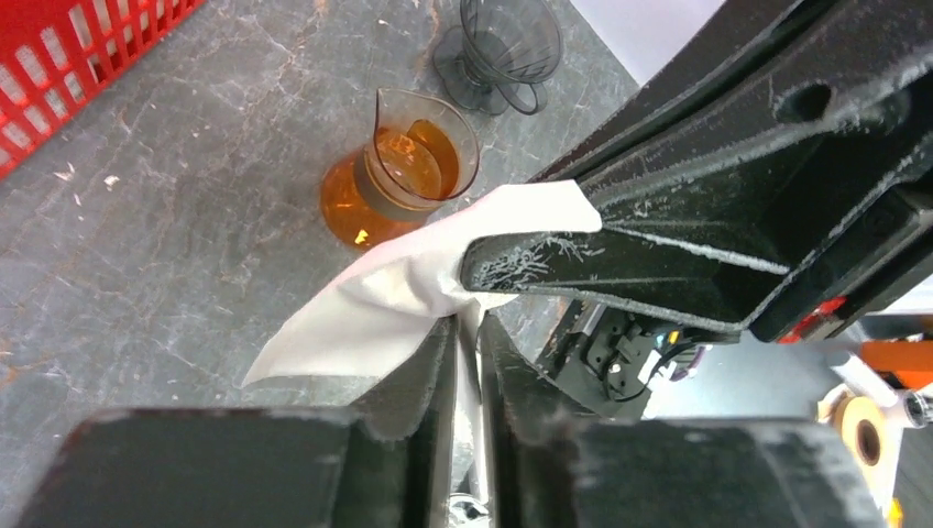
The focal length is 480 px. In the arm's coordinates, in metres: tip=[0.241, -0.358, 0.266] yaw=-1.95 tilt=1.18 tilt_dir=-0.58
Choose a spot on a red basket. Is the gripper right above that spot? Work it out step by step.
Red basket: pixel (73, 41)
Going straight down, the gripper lands at: (328, 362)
Gap right in the image ≈ -0.164 m
Gap up in the image ≈ 0.163 m
Image right, in the arm's axes = (cos(yaw), sin(yaw)) = (cos(-1.95), sin(-1.95)) = (-0.370, -0.929)
Image up, in the arm's axes = (-sin(yaw), cos(yaw)) = (0.929, -0.370)
Move = gap right × image right + gap up × image up = -0.164 × (-0.370, -0.929) + 0.163 × (0.929, -0.370) = (0.212, 0.092) m
Target = tip + move = (0.241, -0.358) + (0.212, 0.092) = (0.453, -0.266) m
Distance to move = √(0.212² + 0.092²) = 0.231 m
Lined up (within 0.02 m)? 0.231 ≥ 0.02, so no
